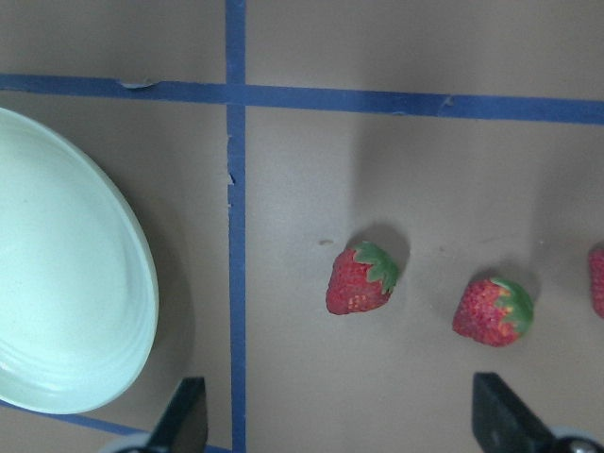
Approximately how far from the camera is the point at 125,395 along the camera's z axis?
295mm

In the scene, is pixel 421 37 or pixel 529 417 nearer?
pixel 529 417

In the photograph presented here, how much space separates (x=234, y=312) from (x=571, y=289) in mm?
175

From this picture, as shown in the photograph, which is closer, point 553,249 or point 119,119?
point 553,249

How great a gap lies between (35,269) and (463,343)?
25.5cm

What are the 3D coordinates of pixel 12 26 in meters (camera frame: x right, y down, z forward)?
(-0.152, -0.106, 0.227)

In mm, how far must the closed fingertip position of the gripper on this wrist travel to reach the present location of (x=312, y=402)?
112

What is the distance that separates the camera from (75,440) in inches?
12.69

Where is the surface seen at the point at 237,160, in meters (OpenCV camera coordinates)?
(-0.034, -0.034, 0.224)

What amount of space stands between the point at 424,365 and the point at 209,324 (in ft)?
0.41

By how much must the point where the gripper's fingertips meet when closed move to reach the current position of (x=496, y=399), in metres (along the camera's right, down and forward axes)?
(0.044, -0.008, -0.034)

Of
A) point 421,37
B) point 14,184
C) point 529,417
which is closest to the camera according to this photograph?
point 529,417

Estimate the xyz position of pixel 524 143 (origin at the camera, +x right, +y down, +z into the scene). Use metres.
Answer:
(0.097, -0.037, 0.192)

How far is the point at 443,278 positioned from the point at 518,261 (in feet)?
0.12

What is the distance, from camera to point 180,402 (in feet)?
0.42

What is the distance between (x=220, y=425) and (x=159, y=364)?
5.6cm

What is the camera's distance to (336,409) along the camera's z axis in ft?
0.85

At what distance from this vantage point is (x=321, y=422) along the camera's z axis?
26.6 cm

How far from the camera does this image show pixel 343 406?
0.849ft

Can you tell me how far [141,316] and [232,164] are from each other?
0.336 ft

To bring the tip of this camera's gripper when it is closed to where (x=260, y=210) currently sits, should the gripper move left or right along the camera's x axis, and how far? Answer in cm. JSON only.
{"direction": "left", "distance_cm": 3.4}

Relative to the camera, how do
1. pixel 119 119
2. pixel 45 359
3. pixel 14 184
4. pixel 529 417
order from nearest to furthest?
pixel 529 417 → pixel 119 119 → pixel 14 184 → pixel 45 359

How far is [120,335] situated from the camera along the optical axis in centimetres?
26.4

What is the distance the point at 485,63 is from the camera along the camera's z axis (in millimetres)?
185

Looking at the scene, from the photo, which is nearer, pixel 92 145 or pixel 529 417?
pixel 529 417

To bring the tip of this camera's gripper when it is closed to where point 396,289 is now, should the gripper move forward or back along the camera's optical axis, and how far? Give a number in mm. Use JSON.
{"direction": "forward", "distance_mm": 68}

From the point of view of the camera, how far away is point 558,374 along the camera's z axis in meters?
0.22
